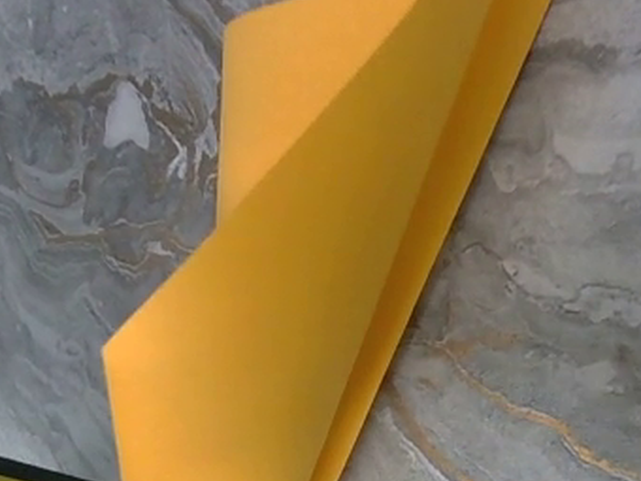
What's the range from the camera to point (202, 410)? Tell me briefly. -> 4.6 inches from the camera.
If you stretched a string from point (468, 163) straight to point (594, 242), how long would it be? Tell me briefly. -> Roughly 1.0 inches.
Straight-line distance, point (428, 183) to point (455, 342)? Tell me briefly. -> Approximately 1.1 inches.
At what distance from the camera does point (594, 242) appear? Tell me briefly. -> 4.4 inches.
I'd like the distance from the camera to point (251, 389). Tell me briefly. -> Somewhere near 4.6 inches.
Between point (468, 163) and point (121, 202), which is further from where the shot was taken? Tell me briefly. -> The farther one is point (121, 202).
